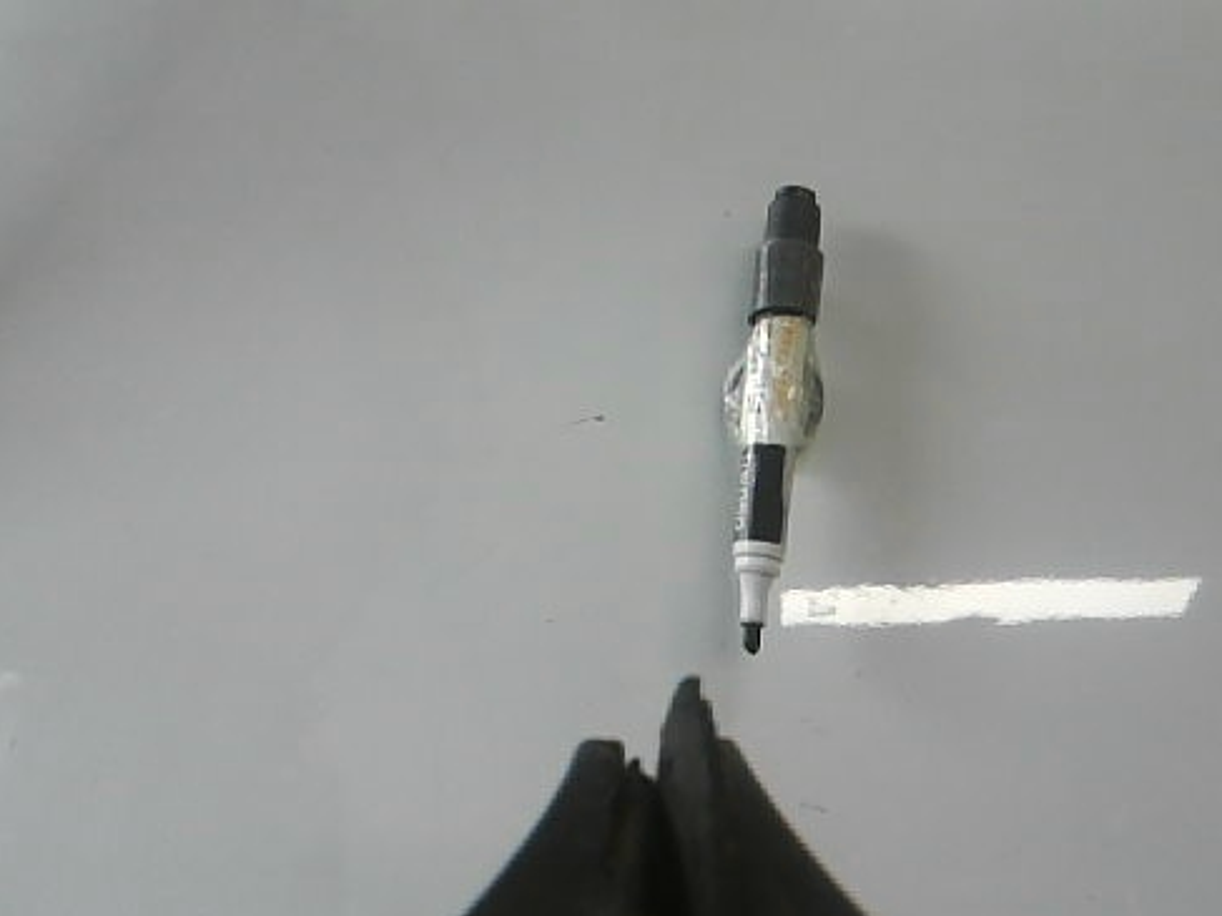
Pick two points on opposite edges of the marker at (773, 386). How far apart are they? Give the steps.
Actual span ≈ 11.3 cm
Edge pixels: (770, 199), (777, 578)
Span in the image = sqrt((777 - 770)^2 + (578 - 199)^2) = 379 px
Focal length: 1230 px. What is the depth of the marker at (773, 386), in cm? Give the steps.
Distance = focal length * actual span / span in the image = 1230 * 11.3 / 379 = 36.7 cm
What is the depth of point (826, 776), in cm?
35.5
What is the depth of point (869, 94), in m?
0.384
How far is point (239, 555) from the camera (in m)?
0.370
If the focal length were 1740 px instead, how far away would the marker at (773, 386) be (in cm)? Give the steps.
Distance = focal length * actual span / span in the image = 1740 * 11.3 / 379 = 51.9 cm
